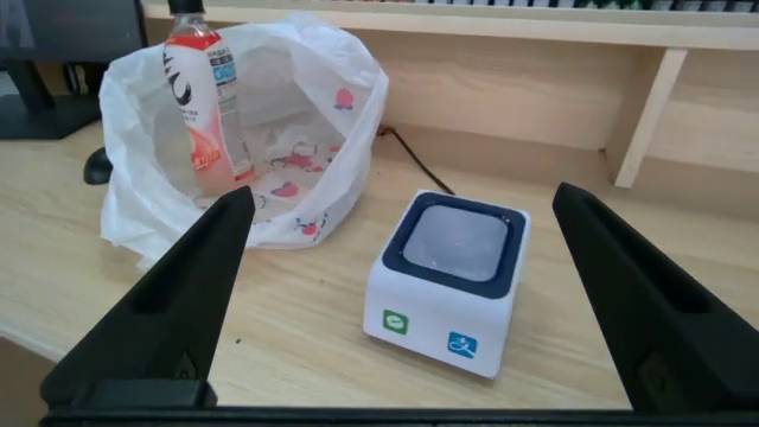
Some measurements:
To grasp the white barcode scanner, what opening width is needed? A rough figure will do.
around 10 centimetres
Which would the camera see as farther away: the white barcode scanner or the pink bottle?
the pink bottle
